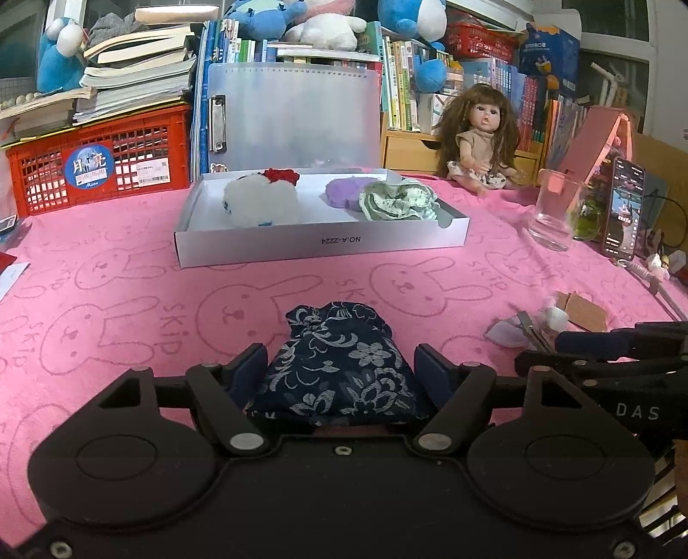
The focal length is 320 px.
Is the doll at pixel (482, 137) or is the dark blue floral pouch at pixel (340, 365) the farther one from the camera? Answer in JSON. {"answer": "doll"}
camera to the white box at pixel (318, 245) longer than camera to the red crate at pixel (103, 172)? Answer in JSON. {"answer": false}
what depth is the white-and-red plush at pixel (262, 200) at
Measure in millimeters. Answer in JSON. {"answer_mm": 338}
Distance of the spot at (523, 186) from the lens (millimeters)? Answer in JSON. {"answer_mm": 621}
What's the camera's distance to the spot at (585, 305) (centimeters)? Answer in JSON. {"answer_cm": 26.0}
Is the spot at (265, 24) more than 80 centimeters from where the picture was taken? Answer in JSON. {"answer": false}
